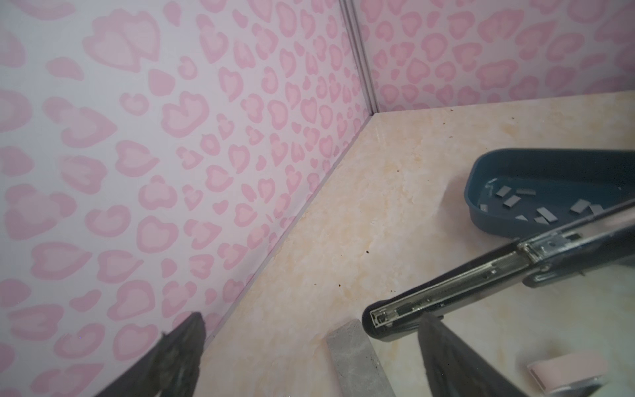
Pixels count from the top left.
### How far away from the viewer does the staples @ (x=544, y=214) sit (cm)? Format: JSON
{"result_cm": 37.9}

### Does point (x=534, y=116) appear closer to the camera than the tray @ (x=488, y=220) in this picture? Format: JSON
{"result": false}

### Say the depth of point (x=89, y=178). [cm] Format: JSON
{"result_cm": 36.3}

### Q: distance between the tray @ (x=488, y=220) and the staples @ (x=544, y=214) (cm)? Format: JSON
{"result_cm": 10.2}

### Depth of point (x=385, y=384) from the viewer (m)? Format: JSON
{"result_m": 0.305}

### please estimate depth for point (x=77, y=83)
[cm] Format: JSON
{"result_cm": 34.0}

